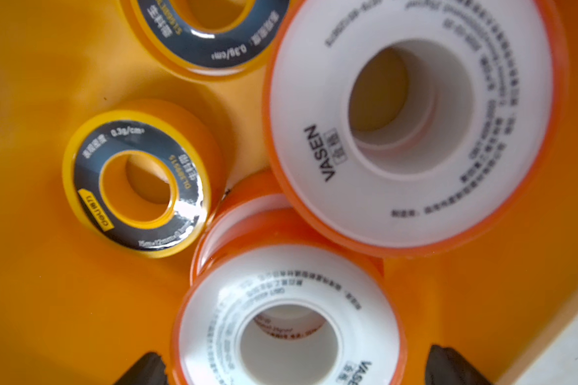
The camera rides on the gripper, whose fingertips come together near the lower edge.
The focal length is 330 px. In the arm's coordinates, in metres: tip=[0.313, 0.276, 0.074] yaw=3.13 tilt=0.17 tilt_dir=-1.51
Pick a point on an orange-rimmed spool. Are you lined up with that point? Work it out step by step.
Orange-rimmed spool: at (369, 335)
Where the gripper would land: (302, 330)
Offset right in the picture ≈ 0.021 m
Offset up in the picture ≈ 0.004 m
Picture right, in the arm's axes = (cos(yaw), sin(yaw)) = (cos(3.13), sin(3.13)) = (-1.000, 0.012)
Picture up, in the arm's axes = (-sin(yaw), cos(yaw)) = (-0.012, -1.000)
Move = offset right × picture right + offset up × picture up = 0.021 × (-1.000, 0.012) + 0.004 × (-0.012, -1.000) = (-0.021, -0.004) m
New position = tip + move = (0.313, 0.276) + (-0.021, -0.004) = (0.292, 0.272) m
Distance to move = √((-0.021)² + (-0.004)²) = 0.021 m
Lined up (within 0.02 m)? 0.021 ≥ 0.02, so no
